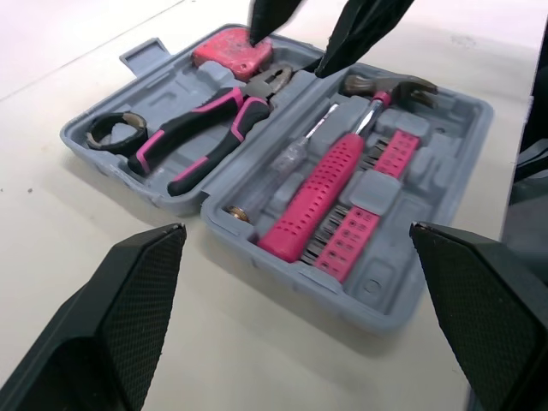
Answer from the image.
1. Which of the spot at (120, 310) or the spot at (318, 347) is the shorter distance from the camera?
The spot at (120, 310).
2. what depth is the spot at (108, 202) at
I'd estimate 8.7 inches.
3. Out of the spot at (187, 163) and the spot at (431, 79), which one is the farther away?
Looks like the spot at (431, 79).
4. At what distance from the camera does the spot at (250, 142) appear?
8.9 inches, roughly.
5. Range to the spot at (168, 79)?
Maybe 11.5 inches.
